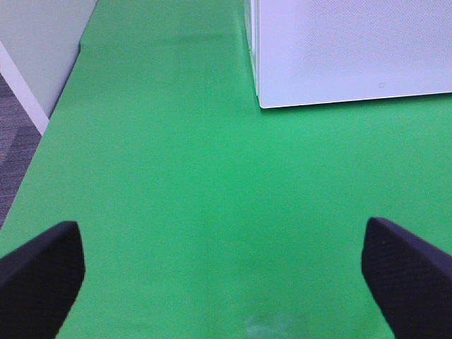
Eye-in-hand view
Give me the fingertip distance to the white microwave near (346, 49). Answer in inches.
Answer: 17.0 in away.
